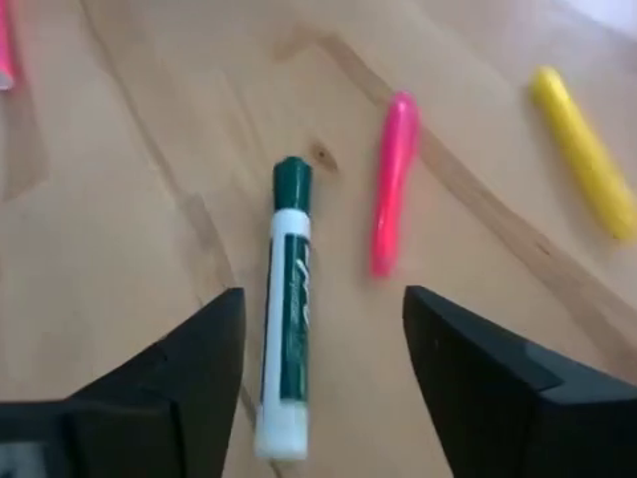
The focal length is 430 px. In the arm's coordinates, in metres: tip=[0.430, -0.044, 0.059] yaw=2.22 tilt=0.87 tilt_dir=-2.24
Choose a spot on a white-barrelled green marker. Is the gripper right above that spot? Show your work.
White-barrelled green marker: at (288, 306)
Spot straight below the gripper: (366, 358)
Gap right in the image ≈ -0.025 m
Gap up in the image ≈ 0.017 m
Image right, in the arm's axes = (cos(yaw), sin(yaw)) = (cos(2.22), sin(2.22)) = (-0.605, 0.797)
Image up, in the arm's axes = (-sin(yaw), cos(yaw)) = (-0.797, -0.605)
Move = gap right * image right + gap up * image up = -0.025 * (-0.605, 0.797) + 0.017 * (-0.797, -0.605) = (0.002, -0.030) m
Goal = tip + move = (0.430, -0.044) + (0.002, -0.030) = (0.432, -0.074) m
Distance to move = sqrt(0.002^2 + (-0.030)^2) = 0.030 m
Lined up (within 0.02 m)? 0.030 >= 0.02, so no
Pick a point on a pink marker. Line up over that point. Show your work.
Pink marker: at (392, 179)
Spot straight below the gripper: (366, 358)
Gap right in the image ≈ 0.018 m
Gap up in the image ≈ 0.073 m
Image right, in the arm's axes = (cos(yaw), sin(yaw)) = (cos(2.22), sin(2.22)) = (-0.605, 0.797)
Image up, in the arm's axes = (-sin(yaw), cos(yaw)) = (-0.797, -0.605)
Move = gap right * image right + gap up * image up = 0.018 * (-0.605, 0.797) + 0.073 * (-0.797, -0.605) = (-0.069, -0.030) m
Goal = tip + move = (0.430, -0.044) + (-0.069, -0.030) = (0.361, -0.074) m
Distance to move = sqrt((-0.069)^2 + (-0.030)^2) = 0.075 m
Lined up already (within 0.02 m)? 0.075 >= 0.02, so no
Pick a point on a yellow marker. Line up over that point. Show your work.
Yellow marker: at (588, 152)
Spot straight below the gripper: (366, 358)
Gap right in the image ≈ 0.094 m
Gap up in the image ≈ 0.074 m
Image right, in the arm's axes = (cos(yaw), sin(yaw)) = (cos(2.22), sin(2.22)) = (-0.605, 0.797)
Image up, in the arm's axes = (-sin(yaw), cos(yaw)) = (-0.797, -0.605)
Move = gap right * image right + gap up * image up = 0.094 * (-0.605, 0.797) + 0.074 * (-0.797, -0.605) = (-0.116, 0.030) m
Goal = tip + move = (0.430, -0.044) + (-0.116, 0.030) = (0.314, -0.014) m
Distance to move = sqrt((-0.116)^2 + 0.030^2) = 0.120 m
Lined up already (within 0.02 m)? 0.120 >= 0.02, so no
